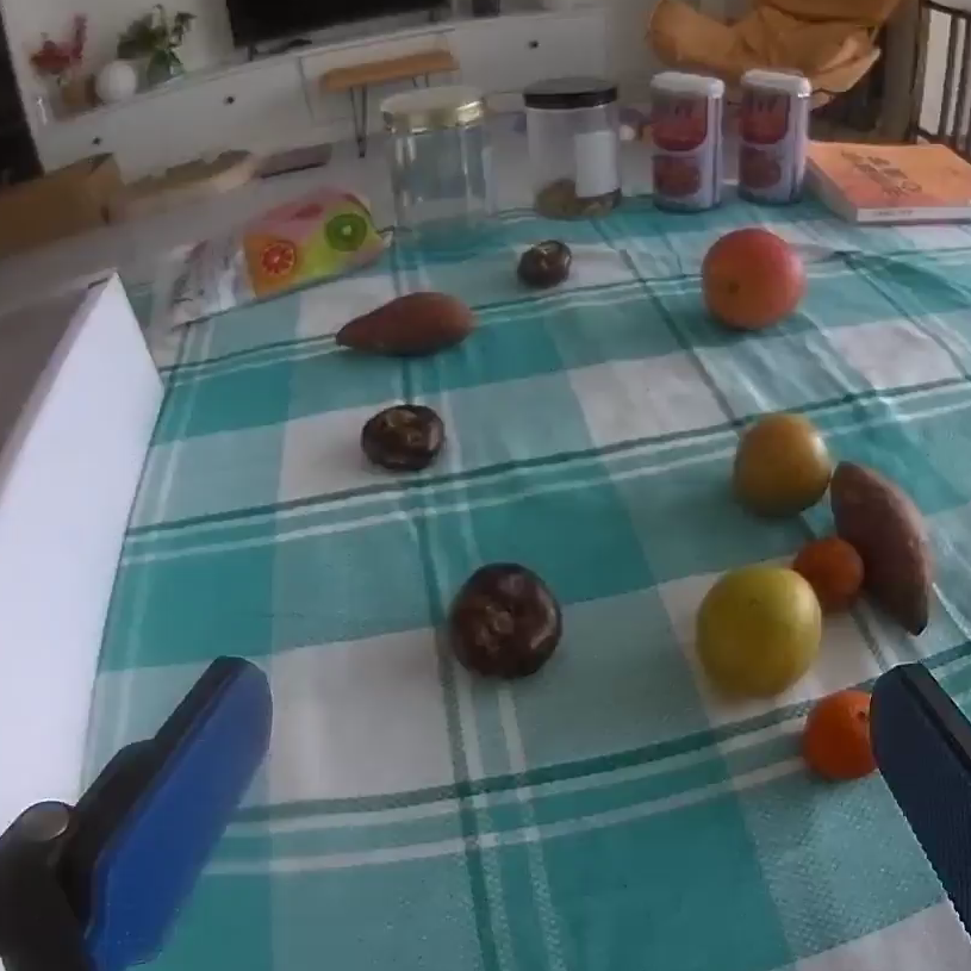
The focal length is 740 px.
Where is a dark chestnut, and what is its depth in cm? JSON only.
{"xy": [504, 616], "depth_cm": 28.9}
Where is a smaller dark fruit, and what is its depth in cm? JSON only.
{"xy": [545, 267], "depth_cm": 52.6}
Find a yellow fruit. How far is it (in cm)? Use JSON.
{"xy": [755, 633], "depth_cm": 26.0}
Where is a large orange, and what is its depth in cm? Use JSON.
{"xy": [749, 272], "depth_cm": 44.8}
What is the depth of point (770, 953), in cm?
19.9
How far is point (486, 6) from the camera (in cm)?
248.9
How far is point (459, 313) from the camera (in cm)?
46.7
